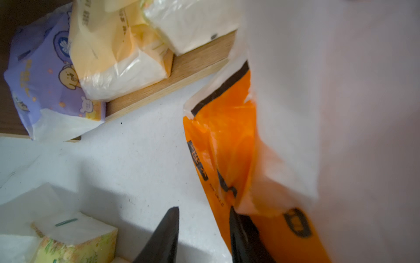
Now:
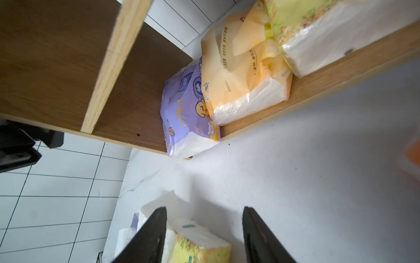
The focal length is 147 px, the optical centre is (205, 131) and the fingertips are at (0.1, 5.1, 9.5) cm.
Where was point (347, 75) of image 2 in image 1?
[212, 60]
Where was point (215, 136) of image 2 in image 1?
[94, 115]
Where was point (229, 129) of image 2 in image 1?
[115, 106]
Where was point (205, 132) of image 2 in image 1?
[76, 109]
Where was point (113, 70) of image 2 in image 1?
out of view
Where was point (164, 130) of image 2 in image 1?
[15, 104]
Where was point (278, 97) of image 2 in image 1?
[156, 74]
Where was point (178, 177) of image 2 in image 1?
[63, 164]
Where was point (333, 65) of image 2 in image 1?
[204, 48]
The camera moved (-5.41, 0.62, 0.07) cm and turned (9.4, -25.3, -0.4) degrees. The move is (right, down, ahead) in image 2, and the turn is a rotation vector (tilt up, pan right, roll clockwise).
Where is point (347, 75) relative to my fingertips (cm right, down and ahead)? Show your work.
Match in image 1: (212, 60)
Lens distortion: small
With the camera's turn undone = (212, 60) rotated by (-9.4, 25.3, 0.4) degrees = (281, 82)
Disparity in x = 281 − 347 = -66 px
Pixels from centre = 281 − 205 = 76 px
Depth = (focal length × move right − pixels from centre × move ahead) / disparity = (147 × (-5.41) − 76 × 0.07) / (-66) = (-795.27 − 5.32) / (-66) = -800.59 / (-66) = 12.1 cm
Right of the camera ≈ 11.7 cm
Down from the camera ≈ -4.3 cm
From the fingertips = (right, down, depth) − fingertips = (11.7, -4.3, 12.1) − (0.1, 5.1, 9.5) = (11.6, -9.4, 2.6) cm
Between the fingers? no
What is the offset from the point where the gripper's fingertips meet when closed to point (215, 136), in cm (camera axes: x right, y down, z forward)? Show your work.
Match in image 1: (94, 115)
Lens distortion: small
With the camera's turn undone = (94, 115) rotated by (-9.4, 25.3, 0.4) degrees = (175, 140)
Disparity in x = 175 − 215 = -40 px
Pixels from centre = 175 − 205 = -30 px
Depth = (focal length × move right − pixels from centre × move ahead) / disparity = (147 × (-5.41) − (-30) × 0.07) / (-40) = (-795.27 − (-2.1)) / (-40) = -793.17 / (-40) = 19.8 cm
Right of the camera = (x − centre x) × depth / focal length = (215 − 205) × 19.8 / 147 = 1.3 cm
Down from the camera = (y − centre y) × depth / focal length = (136 − 131) × 19.8 / 147 = 0.7 cm
From the fingertips = (right, down, depth) − fingertips = (1.3, 0.7, 19.8) − (0.1, 5.1, 9.5) = (1.2, -4.4, 10.3) cm
Between the fingers? no
